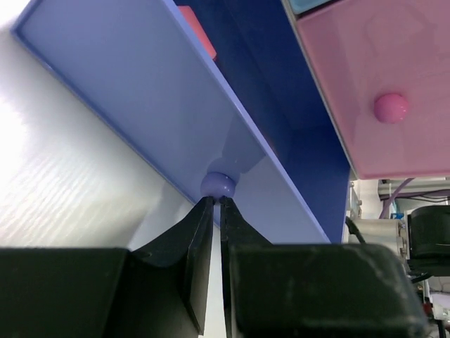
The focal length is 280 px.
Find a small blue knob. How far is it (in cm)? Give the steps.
Pixel: (216, 184)
Edges: (202, 182), (234, 190)
Size in the image = √((234 − 202)² + (190 − 182)²) = 33 px
True size ≈ 1.7 cm
Depth = focal length × true size ÷ size in the image = 280 × 1.7 ÷ 33 = 14.4 cm
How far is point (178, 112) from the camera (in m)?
0.12
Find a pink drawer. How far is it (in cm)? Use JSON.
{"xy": [370, 49], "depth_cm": 15.9}
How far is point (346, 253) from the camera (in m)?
0.03
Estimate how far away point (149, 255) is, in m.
0.07
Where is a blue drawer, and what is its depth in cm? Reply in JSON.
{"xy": [130, 56], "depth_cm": 10.0}
